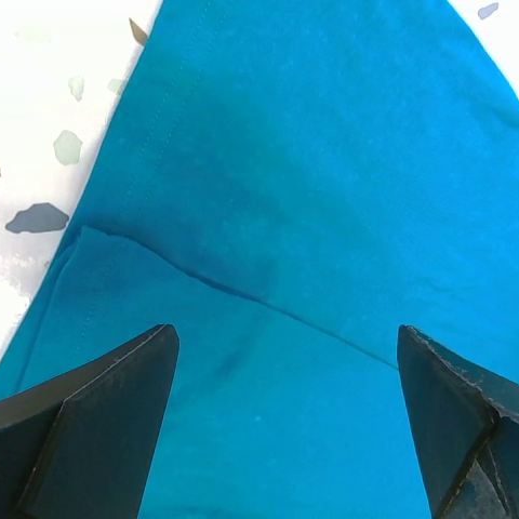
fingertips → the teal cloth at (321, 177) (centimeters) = 9
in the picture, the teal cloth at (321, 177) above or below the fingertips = above
